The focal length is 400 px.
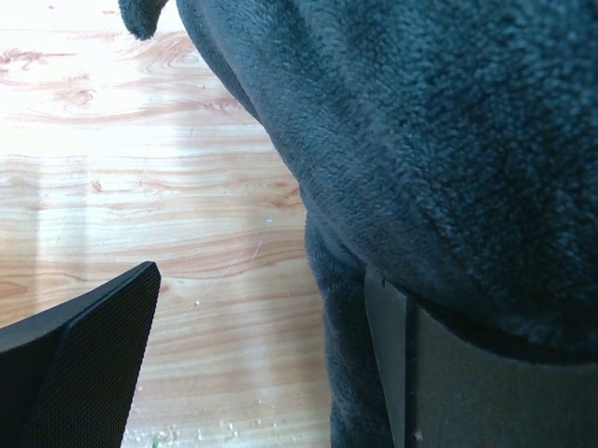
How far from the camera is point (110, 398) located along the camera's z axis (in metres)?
0.105

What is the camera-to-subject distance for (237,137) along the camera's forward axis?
295 millimetres

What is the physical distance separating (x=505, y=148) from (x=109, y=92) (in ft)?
0.988

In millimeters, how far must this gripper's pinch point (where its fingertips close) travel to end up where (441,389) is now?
80

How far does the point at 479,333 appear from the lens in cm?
7.6

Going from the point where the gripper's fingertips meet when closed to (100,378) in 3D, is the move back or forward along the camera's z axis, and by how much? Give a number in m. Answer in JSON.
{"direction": "back", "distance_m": 0.050}

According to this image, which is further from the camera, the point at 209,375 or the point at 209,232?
the point at 209,232

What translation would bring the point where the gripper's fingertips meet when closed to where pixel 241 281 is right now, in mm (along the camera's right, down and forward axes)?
(-23, 18, 108)

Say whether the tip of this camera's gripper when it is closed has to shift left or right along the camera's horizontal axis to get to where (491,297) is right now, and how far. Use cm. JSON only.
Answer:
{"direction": "right", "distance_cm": 4.7}

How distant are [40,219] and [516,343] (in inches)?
10.77

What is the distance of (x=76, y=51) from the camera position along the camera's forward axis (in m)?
0.300

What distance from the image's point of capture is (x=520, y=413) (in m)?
0.058

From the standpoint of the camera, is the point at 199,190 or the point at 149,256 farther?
the point at 199,190

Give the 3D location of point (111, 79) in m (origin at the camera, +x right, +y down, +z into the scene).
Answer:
(-0.143, -0.110, 0.296)

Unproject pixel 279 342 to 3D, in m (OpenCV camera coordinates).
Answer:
(-0.012, 0.073, 0.248)

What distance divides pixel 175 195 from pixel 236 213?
1.73 inches

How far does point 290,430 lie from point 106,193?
0.190 m

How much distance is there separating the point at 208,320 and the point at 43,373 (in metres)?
0.174

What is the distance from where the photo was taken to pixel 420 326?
0.093 metres

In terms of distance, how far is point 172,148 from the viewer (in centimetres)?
28.3

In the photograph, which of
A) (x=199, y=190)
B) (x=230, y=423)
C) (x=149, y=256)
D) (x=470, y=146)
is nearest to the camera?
(x=470, y=146)

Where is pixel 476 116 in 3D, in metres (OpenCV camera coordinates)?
(0.026, -0.016, 0.061)

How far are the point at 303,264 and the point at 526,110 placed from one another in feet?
0.712

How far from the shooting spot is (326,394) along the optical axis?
9.48 inches

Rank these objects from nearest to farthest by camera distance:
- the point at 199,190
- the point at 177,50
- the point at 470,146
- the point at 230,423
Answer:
1. the point at 470,146
2. the point at 230,423
3. the point at 199,190
4. the point at 177,50

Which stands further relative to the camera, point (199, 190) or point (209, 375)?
point (199, 190)

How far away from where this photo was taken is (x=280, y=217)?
0.277 m
